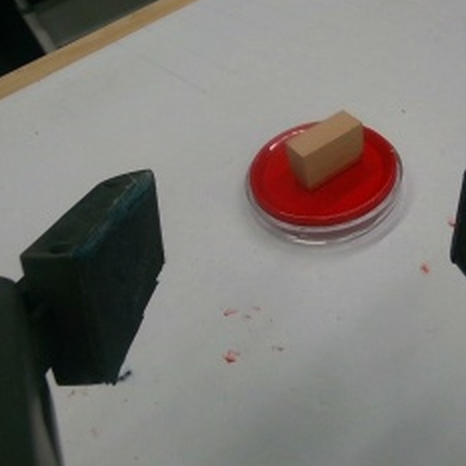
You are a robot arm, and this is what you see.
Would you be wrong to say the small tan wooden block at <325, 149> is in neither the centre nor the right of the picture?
yes
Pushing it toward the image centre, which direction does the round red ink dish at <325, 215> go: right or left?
left
